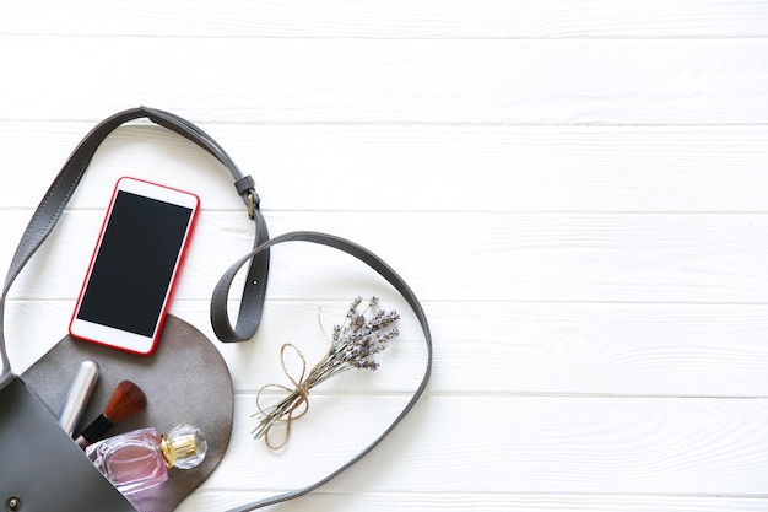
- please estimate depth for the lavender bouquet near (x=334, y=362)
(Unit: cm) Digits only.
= 101.7
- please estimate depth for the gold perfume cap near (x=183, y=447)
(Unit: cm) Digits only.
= 98.8
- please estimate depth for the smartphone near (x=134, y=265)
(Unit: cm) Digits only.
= 102.7
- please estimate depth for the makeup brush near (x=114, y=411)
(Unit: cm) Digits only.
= 99.7
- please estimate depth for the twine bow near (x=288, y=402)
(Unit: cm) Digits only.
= 101.5
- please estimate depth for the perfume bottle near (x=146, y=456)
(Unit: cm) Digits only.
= 99.4
